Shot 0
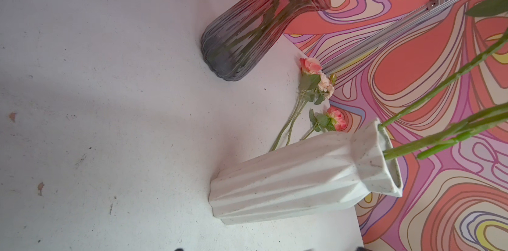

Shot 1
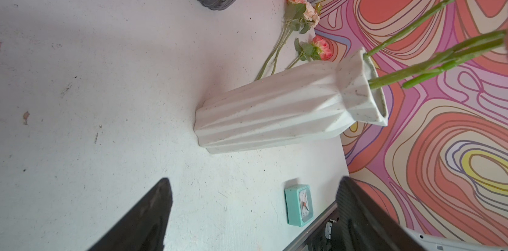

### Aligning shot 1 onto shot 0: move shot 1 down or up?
down

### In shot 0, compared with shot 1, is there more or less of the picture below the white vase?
less

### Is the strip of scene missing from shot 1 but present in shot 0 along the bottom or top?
top

